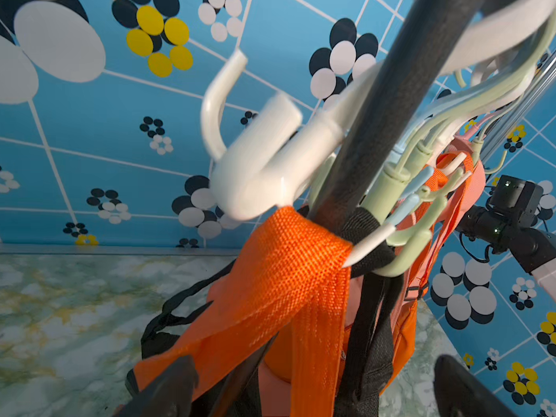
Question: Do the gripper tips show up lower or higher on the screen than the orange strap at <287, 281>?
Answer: lower

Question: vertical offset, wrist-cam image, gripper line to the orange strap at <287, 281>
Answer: up: 2.5 cm

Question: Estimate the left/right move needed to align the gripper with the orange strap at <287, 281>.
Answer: left: 0.8 cm

